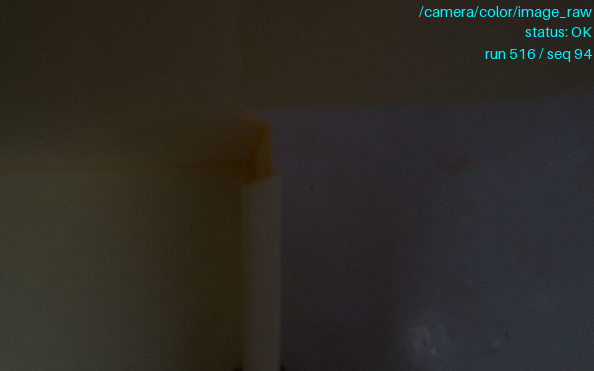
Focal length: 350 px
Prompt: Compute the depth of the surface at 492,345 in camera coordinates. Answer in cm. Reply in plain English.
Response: That's 9.4 cm.

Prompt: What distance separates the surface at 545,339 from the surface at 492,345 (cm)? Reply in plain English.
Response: I get 1.2 cm.

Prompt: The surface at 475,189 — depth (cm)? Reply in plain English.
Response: Depth: 8.9 cm.

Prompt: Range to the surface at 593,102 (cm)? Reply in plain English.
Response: Roughly 8.6 cm from the viewpoint.

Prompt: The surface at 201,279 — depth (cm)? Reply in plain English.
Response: 9.1 cm, roughly.

